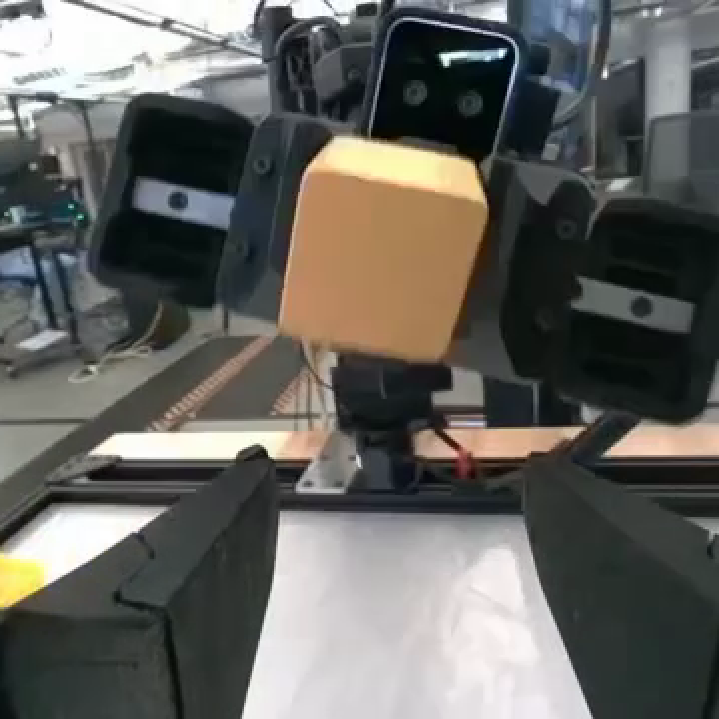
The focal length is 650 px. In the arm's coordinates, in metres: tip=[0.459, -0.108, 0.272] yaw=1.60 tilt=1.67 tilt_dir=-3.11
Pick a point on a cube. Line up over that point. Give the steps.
Cube: at (380, 240)
Spot straight below the gripper: (404, 477)
Error right in the image ≈ -0.003 m
Error up in the image ≈ 0.005 m
Image right, in the arm's axes = (cos(yaw), sin(yaw)) = (cos(1.60), sin(1.60)) = (-0.029, 1.000)
Image up, in the arm's axes = (-sin(yaw), cos(yaw)) = (-1.000, -0.029)
Move = error right * image right + error up * image up = -0.003 * (-0.029, 1.000) + 0.005 * (-1.000, -0.029) = (-0.005, -0.003) m
New position = tip + move = (0.459, -0.108) + (-0.005, -0.003) = (0.454, -0.111) m
Length of the move = sqrt((-0.005)^2 + (-0.003)^2) = 0.006 m
Lined up before the move (within 0.02 m)? 0.006 < 0.02, so yes
